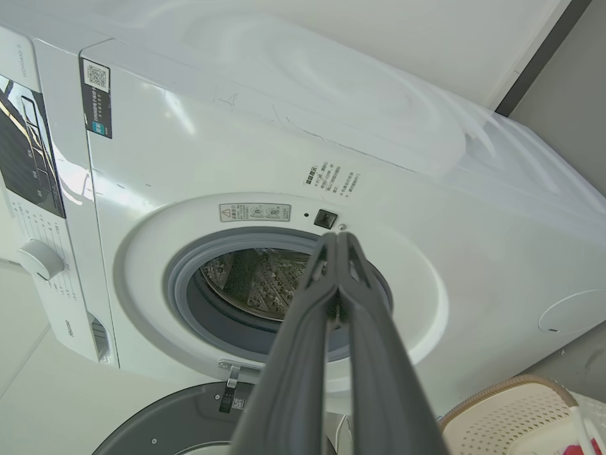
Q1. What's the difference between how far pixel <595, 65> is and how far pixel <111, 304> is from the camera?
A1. The gap is 77 mm.

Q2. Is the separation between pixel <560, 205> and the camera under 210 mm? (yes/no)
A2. no

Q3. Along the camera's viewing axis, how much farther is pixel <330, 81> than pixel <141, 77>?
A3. Pixel <330, 81> is farther by 153 mm.

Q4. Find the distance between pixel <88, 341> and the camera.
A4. Pixel <88, 341> sits about 589 mm away.

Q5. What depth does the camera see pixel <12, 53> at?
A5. 269 mm or so.

